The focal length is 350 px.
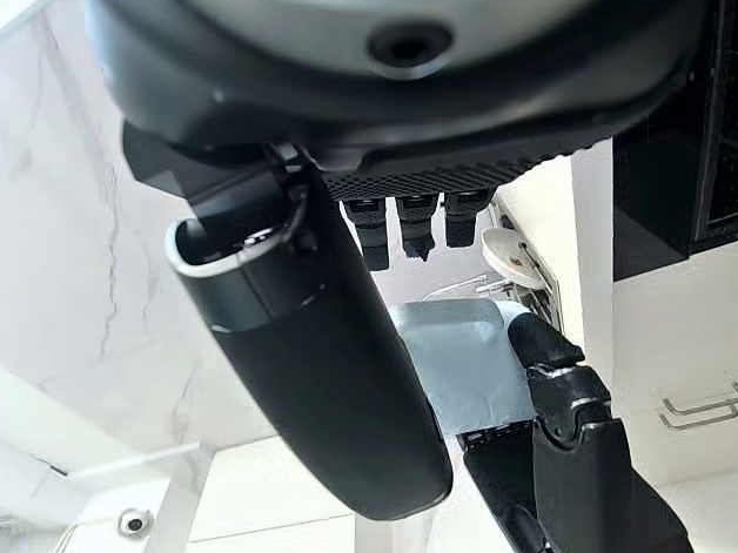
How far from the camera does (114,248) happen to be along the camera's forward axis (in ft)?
2.618

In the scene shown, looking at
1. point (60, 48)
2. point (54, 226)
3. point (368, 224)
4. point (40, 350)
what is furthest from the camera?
point (40, 350)

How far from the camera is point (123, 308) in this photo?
890 millimetres

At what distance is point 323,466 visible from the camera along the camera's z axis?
8.4cm

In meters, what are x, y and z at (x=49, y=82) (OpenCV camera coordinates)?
(-0.555, -0.337, 0.610)

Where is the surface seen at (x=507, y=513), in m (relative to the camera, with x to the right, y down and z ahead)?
(0.078, 0.134, 0.195)

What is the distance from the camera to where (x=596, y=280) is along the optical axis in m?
0.435

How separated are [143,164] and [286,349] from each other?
0.038 metres

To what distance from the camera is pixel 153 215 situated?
29.90 inches

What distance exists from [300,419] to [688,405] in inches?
34.73

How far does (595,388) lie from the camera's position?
0.154 meters

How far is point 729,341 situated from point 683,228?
28.6 centimetres

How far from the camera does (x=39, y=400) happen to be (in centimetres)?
107.3

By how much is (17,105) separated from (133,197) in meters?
0.231

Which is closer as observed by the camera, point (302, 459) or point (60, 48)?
point (302, 459)

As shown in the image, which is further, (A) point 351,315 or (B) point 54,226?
(B) point 54,226

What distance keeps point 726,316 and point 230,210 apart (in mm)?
726

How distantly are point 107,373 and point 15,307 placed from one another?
284 mm

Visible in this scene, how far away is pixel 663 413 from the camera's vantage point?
2.213 feet

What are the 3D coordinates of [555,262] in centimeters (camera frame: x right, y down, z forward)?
(25.9, -1.9, 49.2)

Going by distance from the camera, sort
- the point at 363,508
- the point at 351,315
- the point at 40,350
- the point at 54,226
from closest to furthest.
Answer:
the point at 351,315, the point at 363,508, the point at 54,226, the point at 40,350

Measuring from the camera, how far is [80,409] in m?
1.106
